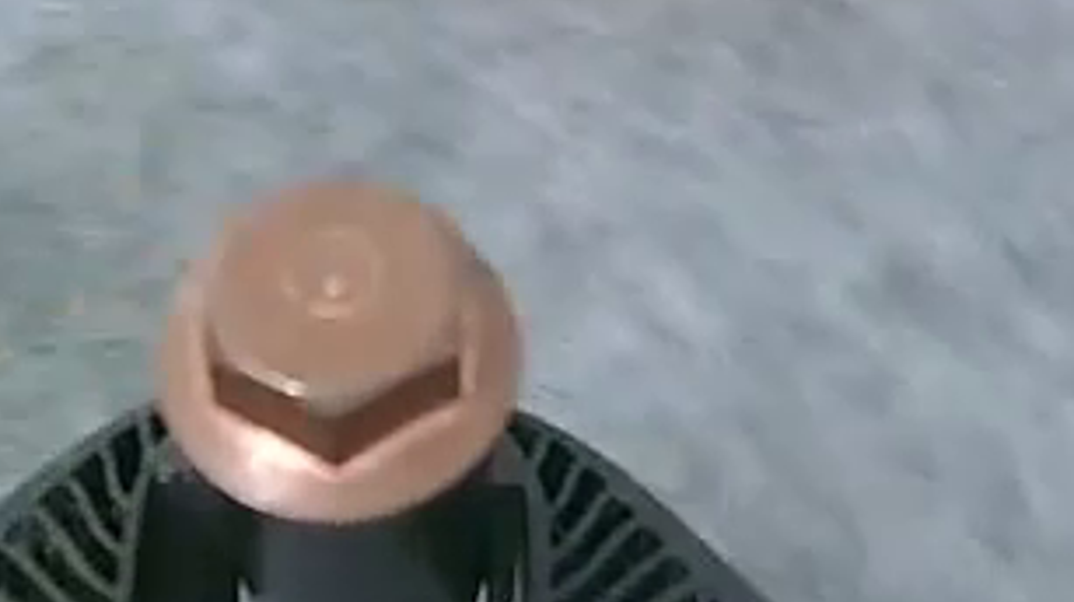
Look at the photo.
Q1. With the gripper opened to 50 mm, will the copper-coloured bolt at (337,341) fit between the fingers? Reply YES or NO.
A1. YES

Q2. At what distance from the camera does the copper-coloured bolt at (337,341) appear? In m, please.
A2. 0.098

